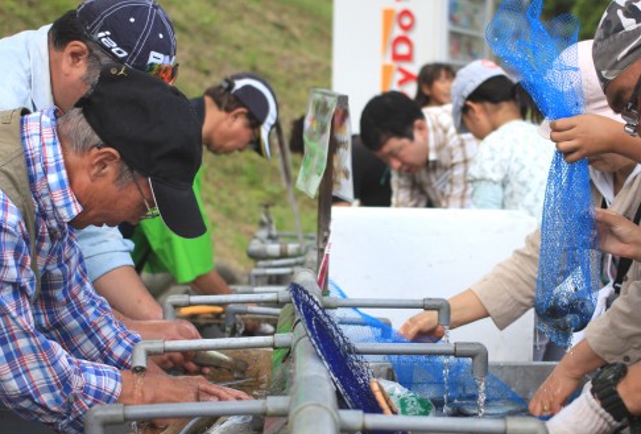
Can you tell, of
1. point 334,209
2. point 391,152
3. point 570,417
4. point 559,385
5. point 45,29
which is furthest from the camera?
point 391,152

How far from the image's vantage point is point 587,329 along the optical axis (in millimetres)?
3236

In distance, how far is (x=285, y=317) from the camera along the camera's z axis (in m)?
3.12

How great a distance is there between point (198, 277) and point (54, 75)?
5.41 feet

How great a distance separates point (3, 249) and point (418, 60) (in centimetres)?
915

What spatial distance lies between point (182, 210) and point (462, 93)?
3367 mm

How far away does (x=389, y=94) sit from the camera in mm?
6098

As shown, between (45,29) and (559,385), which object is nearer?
(559,385)

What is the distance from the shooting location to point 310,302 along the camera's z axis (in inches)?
98.0

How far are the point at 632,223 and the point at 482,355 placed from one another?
25.0 inches

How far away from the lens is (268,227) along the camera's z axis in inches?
286

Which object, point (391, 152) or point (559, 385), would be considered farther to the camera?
point (391, 152)

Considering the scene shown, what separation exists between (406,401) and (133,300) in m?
1.44

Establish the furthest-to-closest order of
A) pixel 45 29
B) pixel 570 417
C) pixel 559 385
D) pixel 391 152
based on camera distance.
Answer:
pixel 391 152
pixel 45 29
pixel 559 385
pixel 570 417

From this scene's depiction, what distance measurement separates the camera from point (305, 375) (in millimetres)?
2049

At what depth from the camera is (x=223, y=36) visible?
17853 mm

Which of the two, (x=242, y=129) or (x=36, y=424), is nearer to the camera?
(x=36, y=424)

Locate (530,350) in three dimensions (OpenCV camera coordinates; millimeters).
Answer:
(882, 559, 4451)

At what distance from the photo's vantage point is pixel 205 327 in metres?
4.80

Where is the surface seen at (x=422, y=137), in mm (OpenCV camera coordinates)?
(597, -462, 6215)

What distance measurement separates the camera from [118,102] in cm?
262

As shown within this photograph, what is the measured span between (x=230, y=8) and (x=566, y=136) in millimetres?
17297

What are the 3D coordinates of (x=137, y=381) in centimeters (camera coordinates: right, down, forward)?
(-47, 42, 272)
